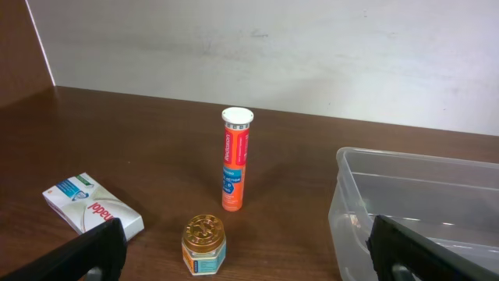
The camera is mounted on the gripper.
| gripper lateral delta to the gold-capped jar @ x=203, y=235 (centimetres) | left by 4.3 |
| range to the container @ x=236, y=115 (centimetres) | 27.7 |
| L/R offset to the container @ x=236, y=115 (centimetres) | left by 1.5 |
| the gold-capped jar @ x=203, y=235 above/below tool axis (wrist cam) (centimetres) | down by 11.2 |
